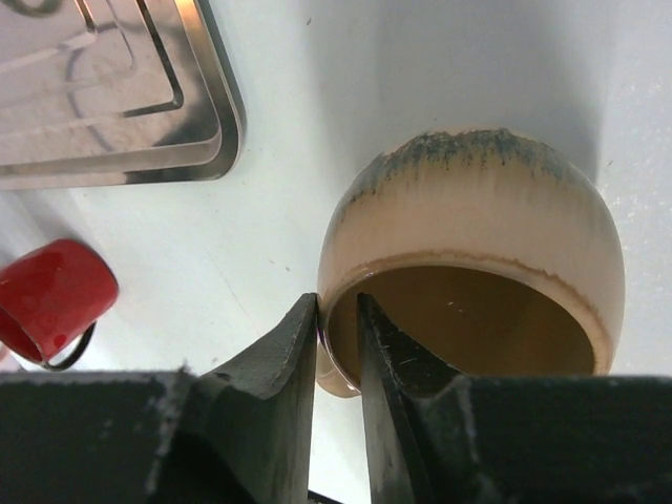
Prompt: To get to the tan mug at (479, 238) in this view, which way must the red mug at (59, 288) slide, left or right?
Response: right

Prompt: What depth direction, closer to the camera or farther from it, takes the tan mug at (479, 238) to the red mug at (59, 288)?
Response: farther

